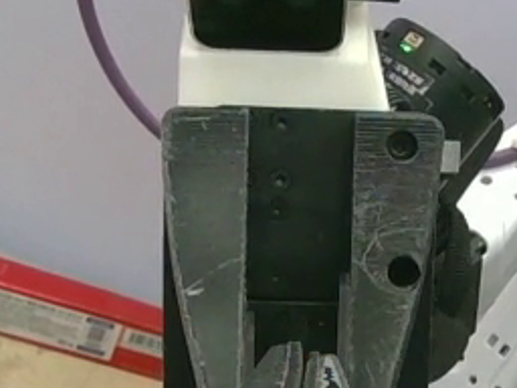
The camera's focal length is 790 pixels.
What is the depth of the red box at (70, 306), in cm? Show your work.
True size ~ 6.0 cm
Endpoints: (58, 349), (78, 281)
Size in the image = sqrt((78 - 58)**2 + (349 - 281)**2) = 71 px
Distance from the camera = focal length * true size / size in the image = 790 * 6.0 / 71 = 66.8 cm
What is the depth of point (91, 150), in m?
0.777
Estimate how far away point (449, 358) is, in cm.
36.1
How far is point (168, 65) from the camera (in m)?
0.745
